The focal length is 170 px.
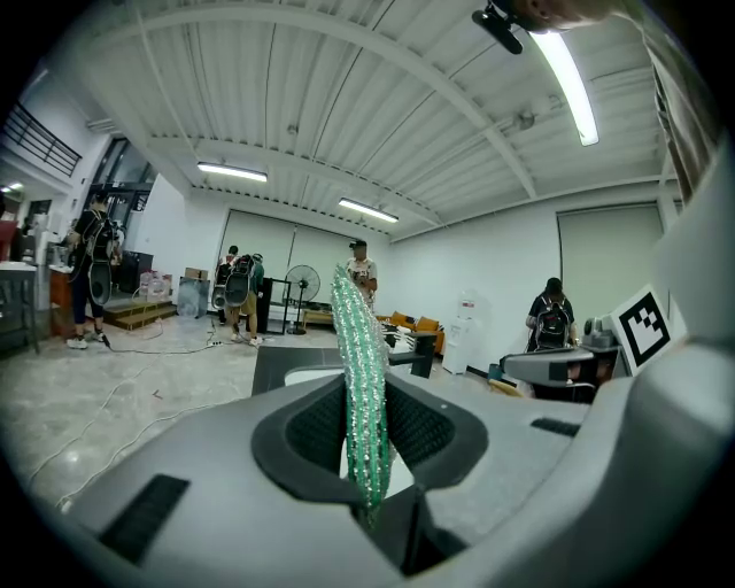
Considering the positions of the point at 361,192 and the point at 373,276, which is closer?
the point at 373,276

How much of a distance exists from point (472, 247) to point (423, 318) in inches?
68.42

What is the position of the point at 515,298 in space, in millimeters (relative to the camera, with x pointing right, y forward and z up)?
(2237, 2083, -123)

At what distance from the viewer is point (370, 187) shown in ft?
8.792

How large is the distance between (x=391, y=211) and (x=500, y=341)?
10.802 feet

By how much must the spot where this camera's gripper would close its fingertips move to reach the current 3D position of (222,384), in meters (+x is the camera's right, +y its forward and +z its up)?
(-1.348, 1.134, -0.843)

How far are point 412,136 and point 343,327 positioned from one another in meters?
2.451

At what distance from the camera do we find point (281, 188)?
313.3 centimetres

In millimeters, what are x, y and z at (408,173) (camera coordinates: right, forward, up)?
(685, 2339, 1791)

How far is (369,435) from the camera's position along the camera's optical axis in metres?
0.075

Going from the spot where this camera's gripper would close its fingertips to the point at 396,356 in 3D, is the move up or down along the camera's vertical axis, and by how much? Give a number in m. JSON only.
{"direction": "down", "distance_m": 0.117}

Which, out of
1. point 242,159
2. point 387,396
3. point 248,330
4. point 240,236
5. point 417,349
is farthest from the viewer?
point 240,236

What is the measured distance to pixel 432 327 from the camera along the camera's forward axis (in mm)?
3195

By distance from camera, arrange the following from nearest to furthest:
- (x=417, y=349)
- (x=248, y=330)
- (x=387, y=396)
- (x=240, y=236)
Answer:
(x=387, y=396)
(x=417, y=349)
(x=248, y=330)
(x=240, y=236)

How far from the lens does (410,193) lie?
9.324 feet

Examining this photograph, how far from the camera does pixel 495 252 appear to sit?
2.450 metres

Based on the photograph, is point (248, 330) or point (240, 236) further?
point (240, 236)

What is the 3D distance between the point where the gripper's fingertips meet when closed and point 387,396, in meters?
0.024

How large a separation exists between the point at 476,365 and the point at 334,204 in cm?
425.6

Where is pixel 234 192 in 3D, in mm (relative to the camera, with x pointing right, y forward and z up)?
(-3044, 3204, 2304)

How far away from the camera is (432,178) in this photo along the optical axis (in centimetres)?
232.4

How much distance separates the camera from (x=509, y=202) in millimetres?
2104

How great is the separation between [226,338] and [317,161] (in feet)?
10.308

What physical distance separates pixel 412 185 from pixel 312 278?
2624 millimetres

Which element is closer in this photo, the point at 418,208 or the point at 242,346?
the point at 242,346

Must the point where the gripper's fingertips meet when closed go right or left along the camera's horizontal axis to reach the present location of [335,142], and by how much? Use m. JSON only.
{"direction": "left", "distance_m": 0.377}

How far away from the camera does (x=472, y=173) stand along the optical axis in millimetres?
1984
